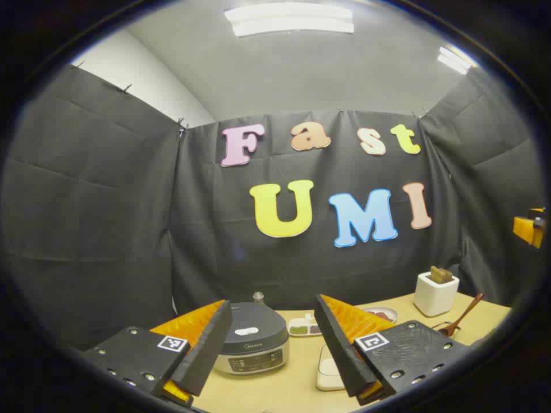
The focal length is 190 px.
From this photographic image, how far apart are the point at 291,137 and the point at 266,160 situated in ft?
0.840

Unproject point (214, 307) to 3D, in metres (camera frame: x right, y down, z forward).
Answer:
(-0.047, 0.090, 0.117)

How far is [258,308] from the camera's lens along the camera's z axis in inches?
18.04

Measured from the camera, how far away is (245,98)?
95.31 inches

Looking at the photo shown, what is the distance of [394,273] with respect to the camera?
0.840 m

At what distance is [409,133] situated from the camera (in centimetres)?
104.4

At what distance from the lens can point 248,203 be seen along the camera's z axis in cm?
103.9

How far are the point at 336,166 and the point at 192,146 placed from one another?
103.0 centimetres

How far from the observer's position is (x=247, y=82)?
2.056 metres

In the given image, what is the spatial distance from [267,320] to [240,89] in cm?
300.6

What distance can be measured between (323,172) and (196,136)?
996mm

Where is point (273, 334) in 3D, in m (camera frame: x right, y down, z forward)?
(-0.002, 0.303, 0.295)

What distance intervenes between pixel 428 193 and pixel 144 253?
179.9cm

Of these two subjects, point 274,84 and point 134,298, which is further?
point 274,84

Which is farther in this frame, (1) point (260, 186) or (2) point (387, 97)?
(2) point (387, 97)

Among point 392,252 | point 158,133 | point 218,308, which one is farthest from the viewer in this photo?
point 158,133

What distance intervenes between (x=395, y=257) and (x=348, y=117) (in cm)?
113.6

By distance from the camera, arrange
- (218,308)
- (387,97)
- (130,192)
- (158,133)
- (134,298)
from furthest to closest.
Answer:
(387,97)
(158,133)
(130,192)
(134,298)
(218,308)

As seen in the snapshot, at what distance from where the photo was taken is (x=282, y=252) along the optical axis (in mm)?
954

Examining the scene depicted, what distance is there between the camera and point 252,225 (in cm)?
100.3

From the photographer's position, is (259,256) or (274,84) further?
(274,84)

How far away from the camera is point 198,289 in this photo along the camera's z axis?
0.933 metres

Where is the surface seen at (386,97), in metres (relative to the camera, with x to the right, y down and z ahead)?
(1.753, -1.949, 1.975)
